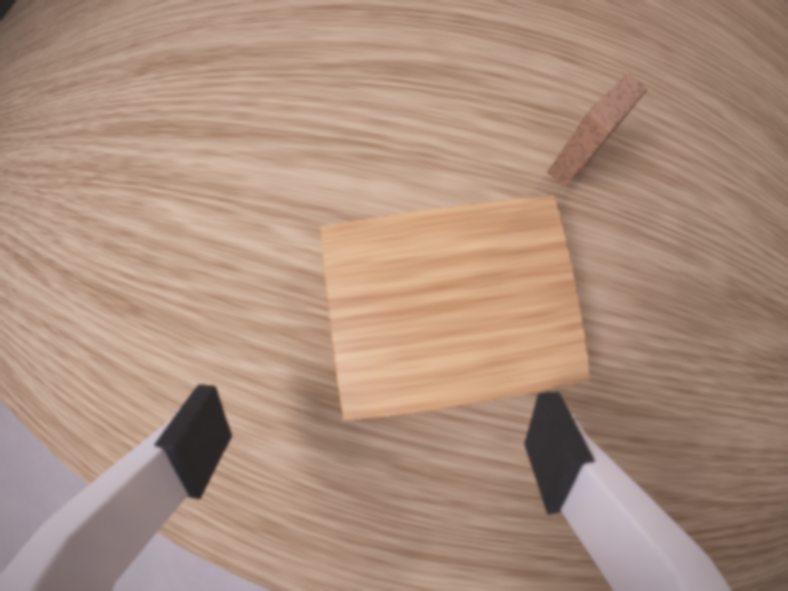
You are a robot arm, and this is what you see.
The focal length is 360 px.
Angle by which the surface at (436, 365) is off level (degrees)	0
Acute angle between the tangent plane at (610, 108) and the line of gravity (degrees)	90
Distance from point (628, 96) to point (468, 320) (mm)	117
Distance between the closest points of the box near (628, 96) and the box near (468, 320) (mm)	17
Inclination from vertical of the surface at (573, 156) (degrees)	0
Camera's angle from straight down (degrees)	9
